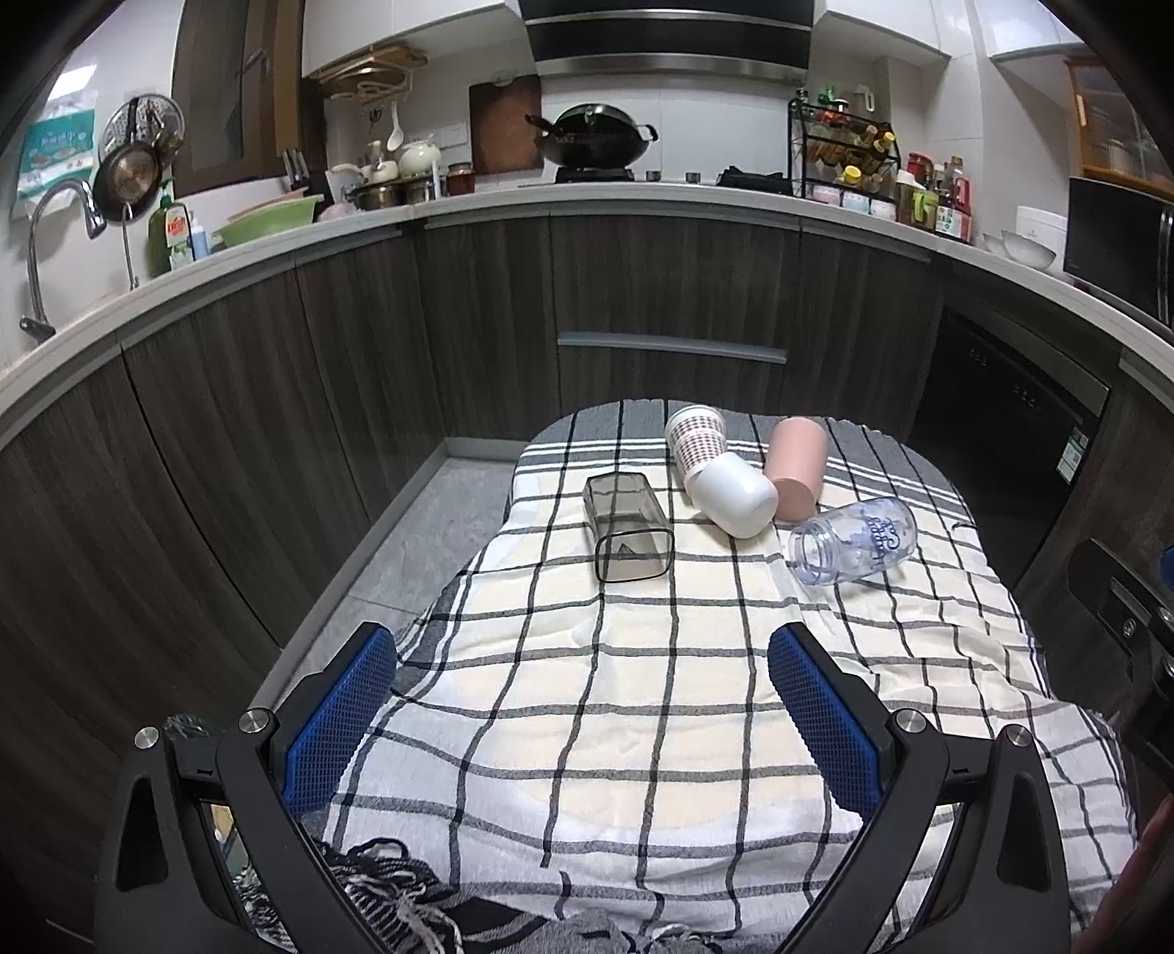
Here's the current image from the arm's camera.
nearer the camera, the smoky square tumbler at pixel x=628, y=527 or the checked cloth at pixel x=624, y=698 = checked cloth
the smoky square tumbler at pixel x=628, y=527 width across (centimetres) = 6.6
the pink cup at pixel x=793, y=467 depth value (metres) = 0.422
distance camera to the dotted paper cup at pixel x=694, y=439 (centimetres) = 47.0
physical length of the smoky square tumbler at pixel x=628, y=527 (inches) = 4.0
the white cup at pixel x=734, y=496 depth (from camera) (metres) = 0.406
